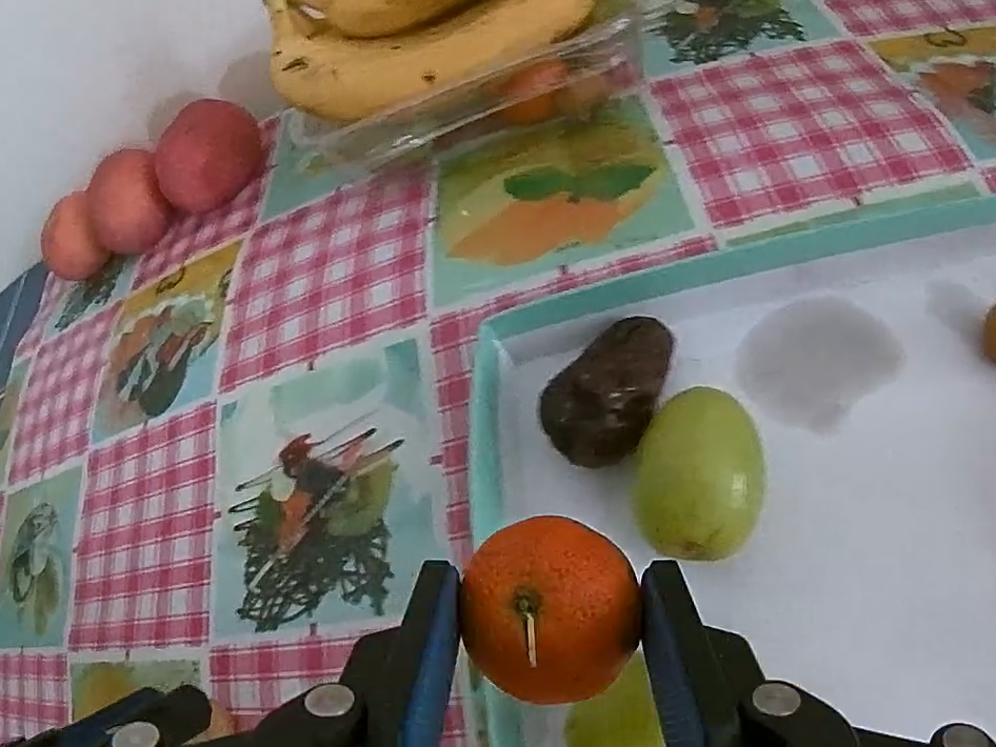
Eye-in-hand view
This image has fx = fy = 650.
Does a band rising from the image's bottom edge touch the orange at pixel x=549, y=576 before it touches the wrinkly dark fruit at pixel x=601, y=400?
yes
Rotating the picture 90 degrees counterclockwise, which would sit farther left, the orange at pixel x=549, y=576 or the wrinkly dark fruit at pixel x=601, y=400?
the wrinkly dark fruit
If the camera may only move in a straight line, which of the orange at pixel x=549, y=576 or the smooth green fruit at pixel x=701, y=447 is the shorter trip to bump?
the orange
Would `dist(the wrinkly dark fruit at pixel x=601, y=400) > dist(the orange at pixel x=549, y=576)` evaluate to true, with dist measured from the camera?
yes
